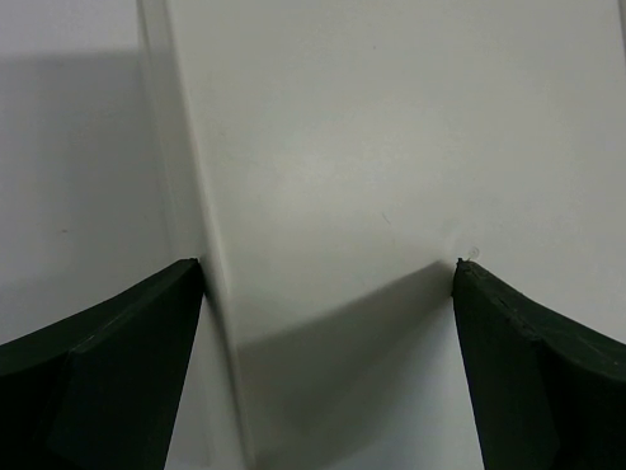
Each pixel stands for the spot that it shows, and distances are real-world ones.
[request] How far is the spot at pixel (328,74) from the spot at pixel (320,31)?
[reply] around 11 mm
[request] How far is the spot at pixel (471,283) from the spot at pixel (370,202)?
[reply] around 33 mm
[request] How far is the spot at pixel (320,402) from the spot at pixel (574,131)?
[reply] around 117 mm
[request] Is the spot at pixel (320,402) less than 66 mm out from the lens? True or false?
[reply] false
[request] Please report the distance between the lens and the spot at pixel (370,202).
[reply] around 128 mm
[request] Is the spot at pixel (574,131) or the spot at pixel (471,283) the nearer one?
[reply] the spot at pixel (471,283)
